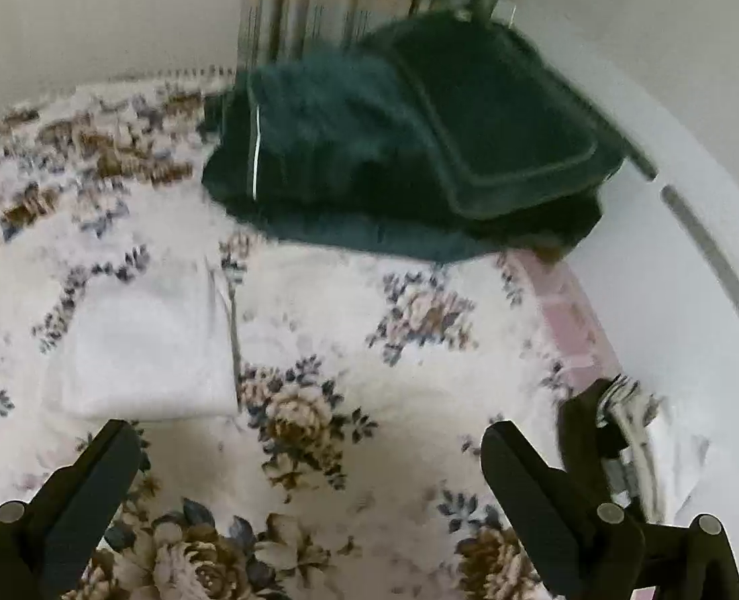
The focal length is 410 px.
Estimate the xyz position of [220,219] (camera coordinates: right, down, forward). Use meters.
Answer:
(-0.307, -0.170, 0.809)

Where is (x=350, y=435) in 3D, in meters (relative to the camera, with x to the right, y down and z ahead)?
(-0.027, 0.210, 0.616)

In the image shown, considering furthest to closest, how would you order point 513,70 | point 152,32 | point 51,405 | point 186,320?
1. point 152,32
2. point 513,70
3. point 186,320
4. point 51,405

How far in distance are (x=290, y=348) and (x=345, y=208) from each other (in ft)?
1.09

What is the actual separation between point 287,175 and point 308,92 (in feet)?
0.69

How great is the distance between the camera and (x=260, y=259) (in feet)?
2.54

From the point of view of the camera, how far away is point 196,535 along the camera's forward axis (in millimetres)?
460

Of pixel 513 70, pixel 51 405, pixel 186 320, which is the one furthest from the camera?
pixel 513 70

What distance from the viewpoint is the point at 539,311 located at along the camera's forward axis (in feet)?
2.95

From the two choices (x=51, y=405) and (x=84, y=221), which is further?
(x=84, y=221)

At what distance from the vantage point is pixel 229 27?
128.5cm

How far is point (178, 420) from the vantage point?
0.55 meters

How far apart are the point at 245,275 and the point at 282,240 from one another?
11.9 centimetres

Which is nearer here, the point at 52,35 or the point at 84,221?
the point at 84,221

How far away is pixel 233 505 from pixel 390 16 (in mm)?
1618

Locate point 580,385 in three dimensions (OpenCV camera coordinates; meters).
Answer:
(0.466, 0.181, 0.805)

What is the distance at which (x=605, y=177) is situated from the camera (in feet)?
2.83

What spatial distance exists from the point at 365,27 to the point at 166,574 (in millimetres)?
1731

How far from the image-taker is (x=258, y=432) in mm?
578

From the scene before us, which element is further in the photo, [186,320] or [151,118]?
[151,118]

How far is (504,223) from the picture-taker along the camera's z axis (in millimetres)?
932

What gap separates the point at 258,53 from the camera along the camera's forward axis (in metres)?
1.29

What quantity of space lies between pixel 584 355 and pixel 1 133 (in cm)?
174.5
